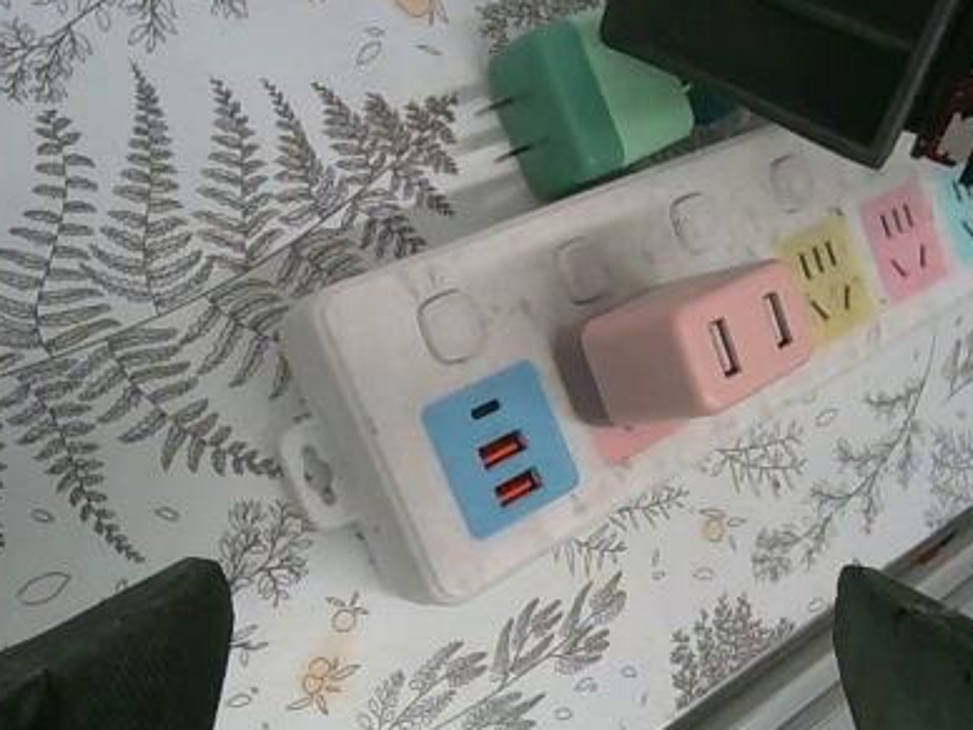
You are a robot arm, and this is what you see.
Query: To put the pink plug at (688, 349) on the opposite side of the power strip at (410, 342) in the camera's view, should it be moved right or left?
Result: Left.
Query: Rotating the image by a half turn, which half holds the pink plug at (688, 349), left or right?
Result: Left.
Query: Using column numbers that increase to the right, is the column of the power strip the bigger number compared with the teal plug at (583, 106)?
Result: No.
